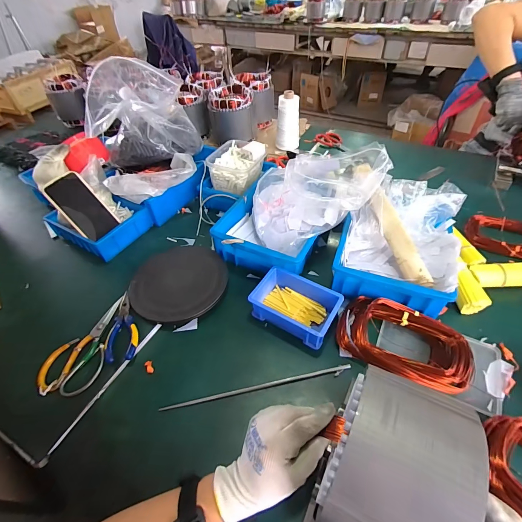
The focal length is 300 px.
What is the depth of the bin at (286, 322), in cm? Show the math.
Edge pixels: (255, 287), (331, 325)
Real size parallel to the image plane ~ 15.5 cm
Size in pixels = sqrt((331 - 255)**2 + (325 - 287)**2) = 85 px
Depth = focal length * real size / size in pixels = 300 * 15.5 / 85 = 54.7 cm
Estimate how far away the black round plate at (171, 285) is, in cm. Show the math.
Edge pixels: (129, 285), (226, 285)
Real size parallel to the image plane ~ 20.0 cm
Size in pixels = 226 - 129 = 97 px
Depth = focal length * real size / size in pixels = 300 * 20.0 / 97 = 61.9 cm
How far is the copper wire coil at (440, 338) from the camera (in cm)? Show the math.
Edge pixels: (339, 316), (474, 370)
Real size parallel to the image plane ~ 24.0 cm
Size in pixels = sqrt((474 - 339)**2 + (370 - 316)**2) = 145 px
Depth = focal length * real size / size in pixels = 300 * 24.0 / 145 = 49.7 cm
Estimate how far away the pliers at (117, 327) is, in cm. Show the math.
Edge pixels: (127, 294), (105, 360)
Real size parallel to the image plane ~ 12.7 cm
Size in pixels = sqrt((127 - 105)**2 + (360 - 294)**2) = 70 px
Depth = focal length * real size / size in pixels = 300 * 12.7 / 70 = 54.4 cm
